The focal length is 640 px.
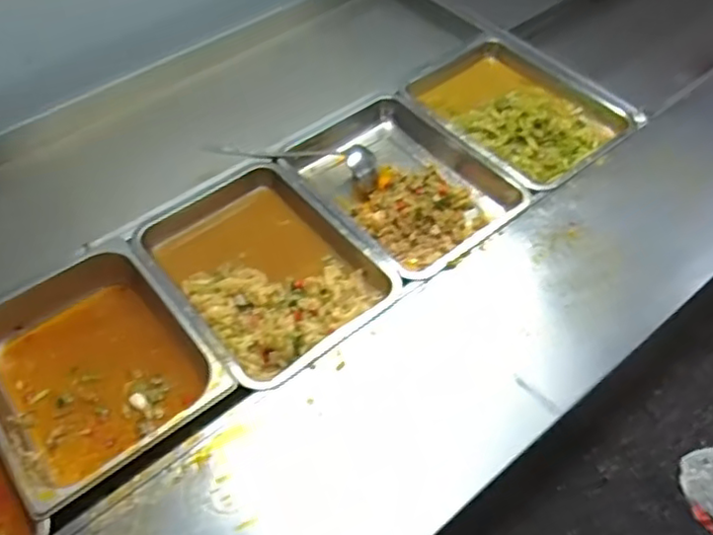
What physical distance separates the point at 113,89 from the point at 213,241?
1.604 feet

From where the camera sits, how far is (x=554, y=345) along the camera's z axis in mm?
817

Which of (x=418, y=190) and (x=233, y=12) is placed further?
(x=233, y=12)

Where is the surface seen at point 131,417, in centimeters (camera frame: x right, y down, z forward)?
(-28.7, 19.1, 81.9)

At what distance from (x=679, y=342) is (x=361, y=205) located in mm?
1052

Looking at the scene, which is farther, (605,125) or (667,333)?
(667,333)

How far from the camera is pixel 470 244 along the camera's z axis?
91.9 cm

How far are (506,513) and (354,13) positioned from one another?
1124 mm

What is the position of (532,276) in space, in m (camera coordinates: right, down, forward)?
(0.242, 0.013, 0.883)

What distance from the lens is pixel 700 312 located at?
1.638 m

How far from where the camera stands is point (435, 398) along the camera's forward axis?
0.791m

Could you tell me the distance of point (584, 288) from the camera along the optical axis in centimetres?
87.0

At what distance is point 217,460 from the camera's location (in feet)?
2.398

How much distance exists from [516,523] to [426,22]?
1.082 meters

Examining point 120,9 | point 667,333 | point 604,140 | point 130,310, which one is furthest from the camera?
point 120,9

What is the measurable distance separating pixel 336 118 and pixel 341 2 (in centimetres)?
38.3

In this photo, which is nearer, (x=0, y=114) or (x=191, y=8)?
(x=0, y=114)

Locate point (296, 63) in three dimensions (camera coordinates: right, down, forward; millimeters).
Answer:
(-124, -422, 1329)

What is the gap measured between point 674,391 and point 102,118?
143.2cm

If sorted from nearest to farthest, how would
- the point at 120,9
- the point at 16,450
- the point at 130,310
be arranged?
1. the point at 16,450
2. the point at 130,310
3. the point at 120,9

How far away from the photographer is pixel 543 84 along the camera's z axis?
114.2cm

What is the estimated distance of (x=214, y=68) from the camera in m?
1.307

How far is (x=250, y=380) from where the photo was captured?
79.6 centimetres
